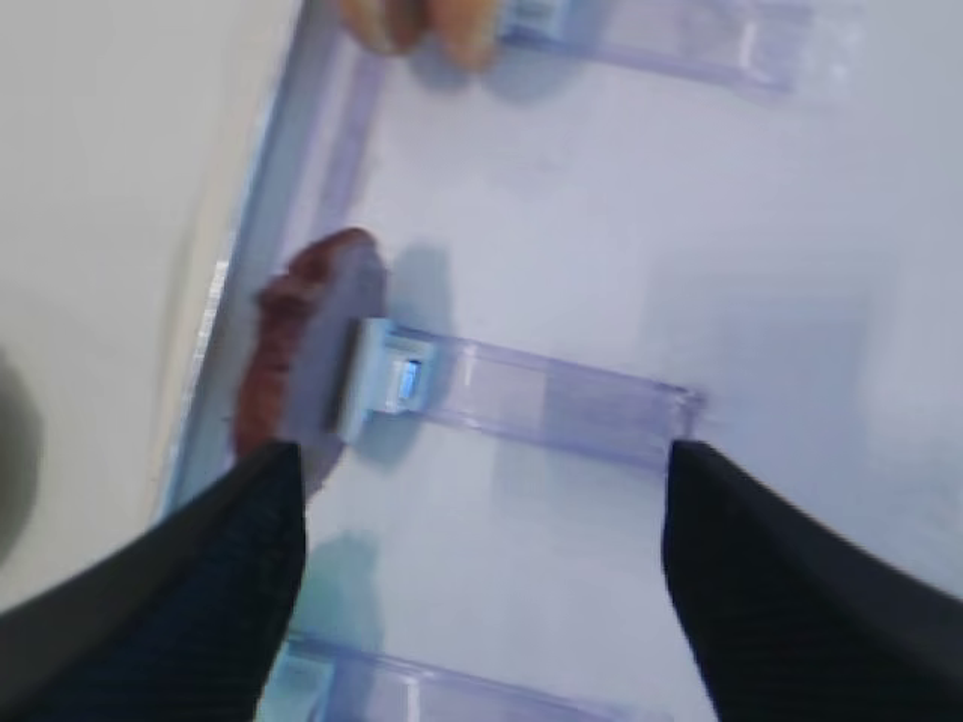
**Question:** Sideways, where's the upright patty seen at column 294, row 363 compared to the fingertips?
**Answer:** 4.9 centimeters left

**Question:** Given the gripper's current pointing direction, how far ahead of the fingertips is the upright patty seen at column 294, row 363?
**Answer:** 7.0 centimeters

